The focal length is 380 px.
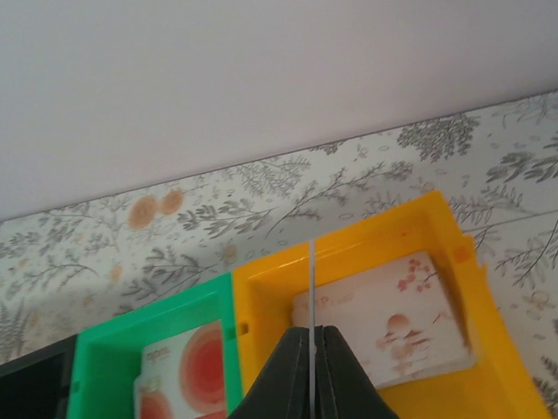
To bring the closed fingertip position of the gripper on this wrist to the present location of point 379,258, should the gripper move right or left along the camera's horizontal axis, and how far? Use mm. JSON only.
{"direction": "right", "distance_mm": 47}

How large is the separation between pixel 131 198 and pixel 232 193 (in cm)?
14.1

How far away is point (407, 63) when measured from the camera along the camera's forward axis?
0.245 meters

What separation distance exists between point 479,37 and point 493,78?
0.130 ft

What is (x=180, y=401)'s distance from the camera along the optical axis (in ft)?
0.773

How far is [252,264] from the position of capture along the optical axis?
0.685 feet

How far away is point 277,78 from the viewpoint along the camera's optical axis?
270 millimetres

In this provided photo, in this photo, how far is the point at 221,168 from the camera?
0.381 metres

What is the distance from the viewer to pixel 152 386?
0.823 ft

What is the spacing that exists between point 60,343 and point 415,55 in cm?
30.2

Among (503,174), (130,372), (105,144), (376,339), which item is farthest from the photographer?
(105,144)

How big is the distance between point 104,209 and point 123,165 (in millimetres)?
76

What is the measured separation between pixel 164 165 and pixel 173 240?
0.080 metres

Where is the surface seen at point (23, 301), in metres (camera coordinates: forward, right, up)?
(0.444, -0.288, -0.104)

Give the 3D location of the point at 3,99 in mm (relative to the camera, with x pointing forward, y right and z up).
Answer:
(321, -222, 89)

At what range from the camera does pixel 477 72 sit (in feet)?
0.803

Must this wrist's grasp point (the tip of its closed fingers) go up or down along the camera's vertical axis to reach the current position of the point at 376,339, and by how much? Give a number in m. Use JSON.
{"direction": "down", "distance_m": 0.035}

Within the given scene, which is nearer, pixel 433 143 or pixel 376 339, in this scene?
pixel 376 339

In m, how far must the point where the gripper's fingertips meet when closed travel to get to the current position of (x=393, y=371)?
0.116

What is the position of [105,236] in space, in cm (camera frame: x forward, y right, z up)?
(42.1, -18.8, -3.0)

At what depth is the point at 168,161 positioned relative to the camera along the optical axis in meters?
0.384

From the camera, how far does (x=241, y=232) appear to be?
329mm

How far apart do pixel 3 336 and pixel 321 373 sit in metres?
0.490

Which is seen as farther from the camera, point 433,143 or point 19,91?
point 19,91

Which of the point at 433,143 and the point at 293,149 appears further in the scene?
the point at 293,149

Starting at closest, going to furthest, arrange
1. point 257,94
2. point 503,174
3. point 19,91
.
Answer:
point 503,174 < point 257,94 < point 19,91

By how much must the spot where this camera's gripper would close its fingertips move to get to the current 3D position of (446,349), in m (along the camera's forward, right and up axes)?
(0.084, 0.074, -0.035)
